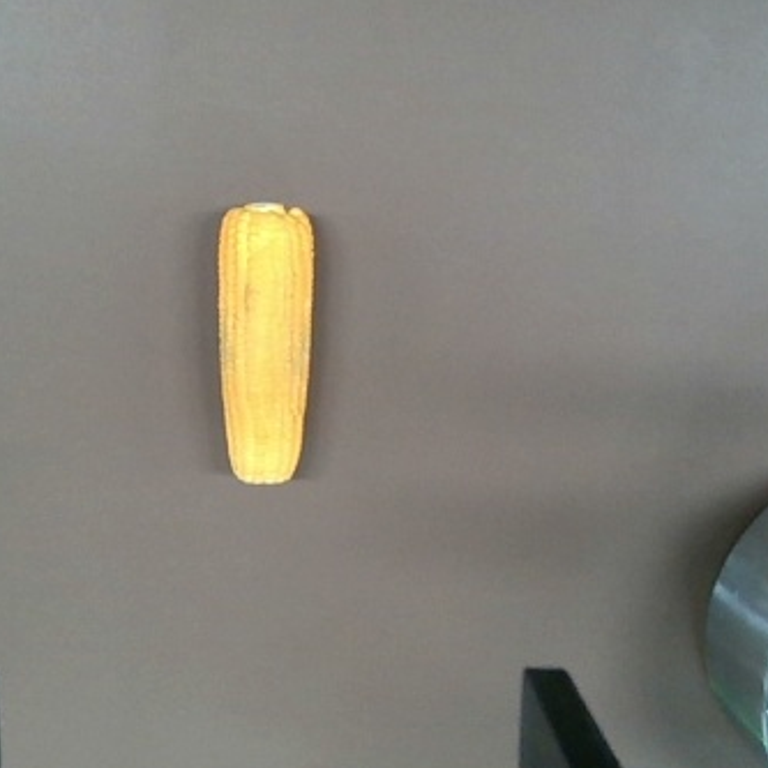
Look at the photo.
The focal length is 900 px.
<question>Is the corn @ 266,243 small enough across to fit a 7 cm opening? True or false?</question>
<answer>True</answer>
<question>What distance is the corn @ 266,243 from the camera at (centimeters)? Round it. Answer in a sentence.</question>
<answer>From the viewpoint of this photo, the corn @ 266,243 is 46 cm away.</answer>
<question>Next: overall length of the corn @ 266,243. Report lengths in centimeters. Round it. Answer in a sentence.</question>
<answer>The real-world length of the corn @ 266,243 comes to approximately 15 cm.</answer>
